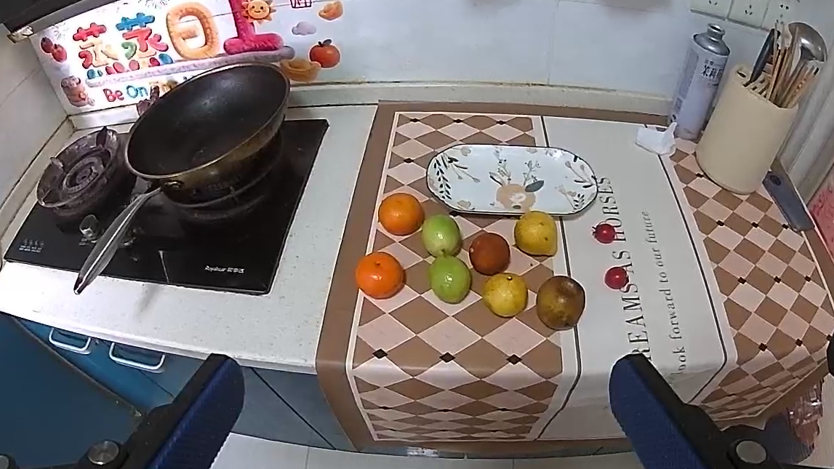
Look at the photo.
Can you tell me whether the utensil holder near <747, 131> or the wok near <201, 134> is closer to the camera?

utensil holder

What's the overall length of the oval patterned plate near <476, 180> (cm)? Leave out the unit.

27.9

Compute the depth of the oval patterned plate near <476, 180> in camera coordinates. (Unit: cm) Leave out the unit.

72.4

